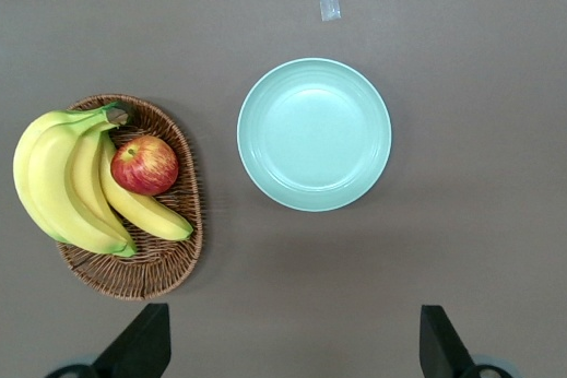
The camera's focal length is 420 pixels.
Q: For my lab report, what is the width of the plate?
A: 19.8 cm
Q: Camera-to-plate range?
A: 56.2 cm
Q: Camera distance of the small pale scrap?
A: 54.4 cm
